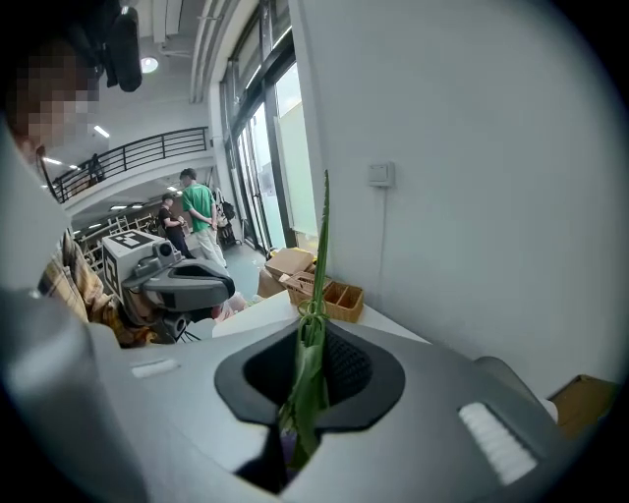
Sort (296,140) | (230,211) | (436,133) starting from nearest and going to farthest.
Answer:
(436,133)
(296,140)
(230,211)

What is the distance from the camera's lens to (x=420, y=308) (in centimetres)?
50.0

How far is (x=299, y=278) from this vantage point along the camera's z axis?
2.035ft

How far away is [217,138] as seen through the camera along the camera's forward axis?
2849 mm

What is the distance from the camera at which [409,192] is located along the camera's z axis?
0.417m

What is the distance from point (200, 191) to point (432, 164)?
258.5cm

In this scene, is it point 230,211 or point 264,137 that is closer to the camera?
point 264,137

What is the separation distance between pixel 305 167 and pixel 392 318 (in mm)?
1314

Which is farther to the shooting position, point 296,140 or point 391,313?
point 296,140

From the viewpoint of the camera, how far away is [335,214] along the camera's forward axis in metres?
0.701

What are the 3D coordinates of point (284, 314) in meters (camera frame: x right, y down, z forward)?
(-0.133, 0.281, 0.580)

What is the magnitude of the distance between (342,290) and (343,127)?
66.1cm

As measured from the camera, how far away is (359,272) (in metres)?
0.707

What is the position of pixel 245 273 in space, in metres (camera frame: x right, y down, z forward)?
(-1.269, 0.462, 2.471)

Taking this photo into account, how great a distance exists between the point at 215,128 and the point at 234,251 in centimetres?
324.9

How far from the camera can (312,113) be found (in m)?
0.550

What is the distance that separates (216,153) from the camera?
117.08 inches
